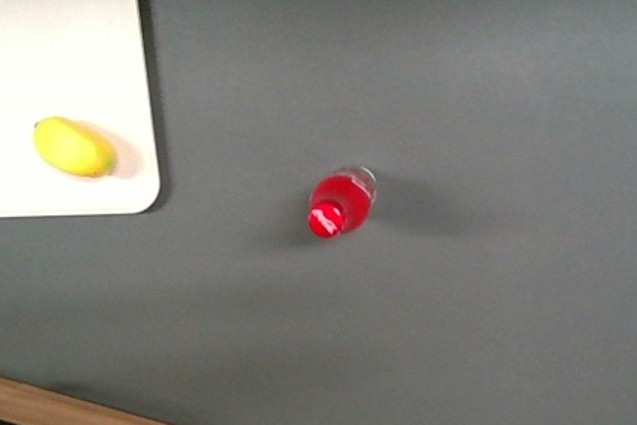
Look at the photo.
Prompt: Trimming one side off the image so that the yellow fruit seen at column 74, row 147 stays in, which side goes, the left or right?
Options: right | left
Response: right

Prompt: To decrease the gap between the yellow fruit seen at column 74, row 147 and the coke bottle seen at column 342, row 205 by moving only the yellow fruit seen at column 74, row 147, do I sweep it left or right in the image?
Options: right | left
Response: right

